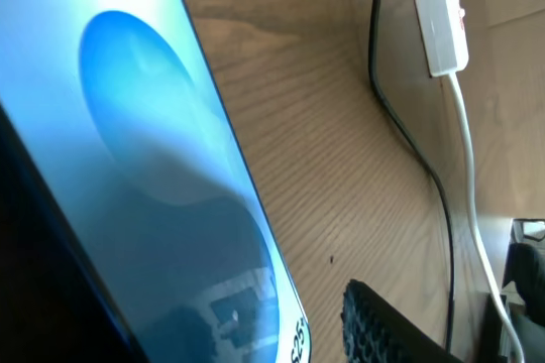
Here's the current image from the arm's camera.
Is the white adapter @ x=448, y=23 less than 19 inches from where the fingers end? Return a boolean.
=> true
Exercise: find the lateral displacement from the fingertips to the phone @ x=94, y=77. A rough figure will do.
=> left: 3 centimeters
